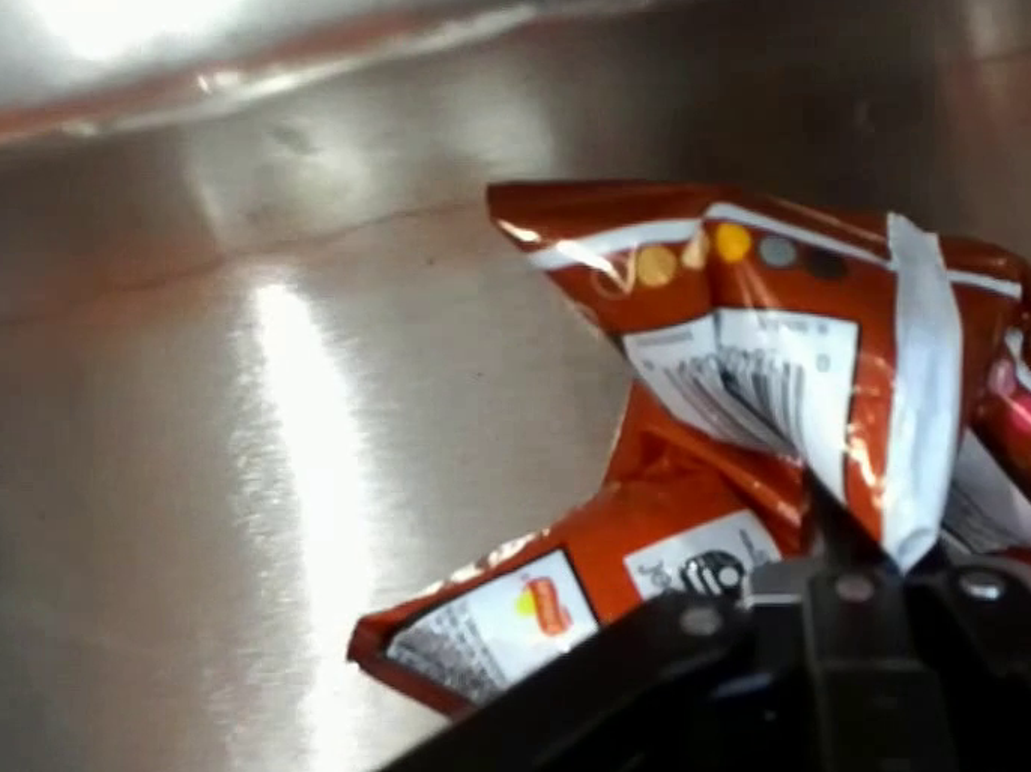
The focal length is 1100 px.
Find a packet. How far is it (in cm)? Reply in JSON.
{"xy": [843, 340], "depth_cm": 14.0}
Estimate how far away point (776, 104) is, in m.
0.21
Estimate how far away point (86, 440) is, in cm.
24.9
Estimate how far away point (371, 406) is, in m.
0.24
